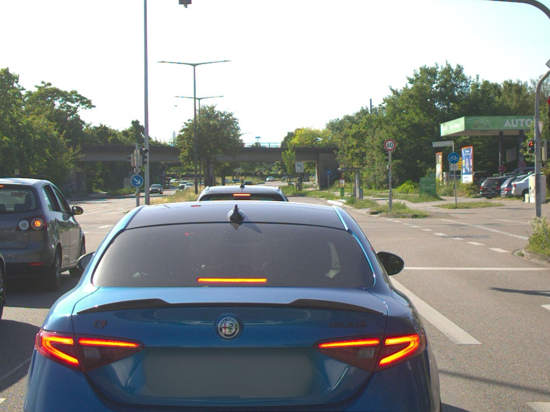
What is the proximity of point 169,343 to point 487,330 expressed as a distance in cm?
827

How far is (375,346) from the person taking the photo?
15.3 feet

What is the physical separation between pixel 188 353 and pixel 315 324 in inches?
19.9

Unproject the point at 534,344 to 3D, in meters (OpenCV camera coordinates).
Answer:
(2.55, 1.35, 11.57)

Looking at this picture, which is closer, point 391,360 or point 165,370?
point 165,370

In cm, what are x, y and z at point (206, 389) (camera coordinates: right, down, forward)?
(-27, 71, 457)

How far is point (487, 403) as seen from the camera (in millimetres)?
8332

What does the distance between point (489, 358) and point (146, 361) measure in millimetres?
6304

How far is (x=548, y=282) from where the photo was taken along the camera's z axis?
18631 millimetres

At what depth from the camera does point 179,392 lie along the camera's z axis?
181 inches

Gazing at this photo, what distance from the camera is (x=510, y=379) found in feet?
30.5

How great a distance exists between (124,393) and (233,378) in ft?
1.42

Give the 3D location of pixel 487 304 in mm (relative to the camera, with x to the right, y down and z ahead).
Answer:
(2780, 1278, 15421)

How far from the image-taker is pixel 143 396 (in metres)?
4.59

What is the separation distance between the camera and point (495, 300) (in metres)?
15.7

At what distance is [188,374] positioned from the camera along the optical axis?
460cm

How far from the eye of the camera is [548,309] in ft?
48.2

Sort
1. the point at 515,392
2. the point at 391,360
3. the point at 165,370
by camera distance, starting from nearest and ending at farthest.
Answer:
the point at 165,370, the point at 391,360, the point at 515,392

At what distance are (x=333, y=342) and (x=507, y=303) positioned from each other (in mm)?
11089

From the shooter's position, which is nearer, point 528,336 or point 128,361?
point 128,361

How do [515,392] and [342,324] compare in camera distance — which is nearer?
[342,324]

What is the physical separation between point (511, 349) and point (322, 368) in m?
6.75

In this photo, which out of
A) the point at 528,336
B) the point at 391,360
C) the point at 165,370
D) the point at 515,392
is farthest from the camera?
the point at 528,336
